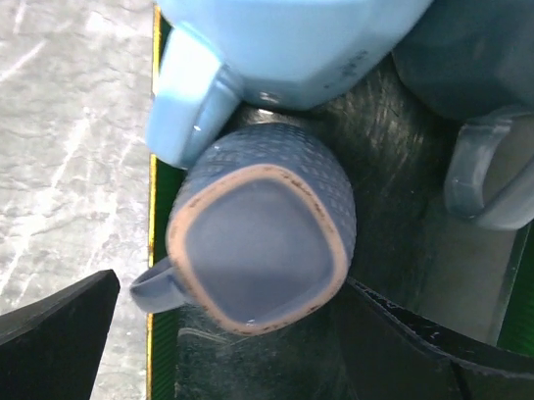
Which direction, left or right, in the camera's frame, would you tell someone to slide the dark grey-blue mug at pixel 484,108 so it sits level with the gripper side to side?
left
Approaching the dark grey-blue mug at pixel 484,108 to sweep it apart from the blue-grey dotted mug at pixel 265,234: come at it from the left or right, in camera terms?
left
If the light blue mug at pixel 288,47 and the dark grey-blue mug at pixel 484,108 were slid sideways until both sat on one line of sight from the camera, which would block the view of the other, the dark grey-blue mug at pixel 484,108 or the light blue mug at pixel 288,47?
the light blue mug
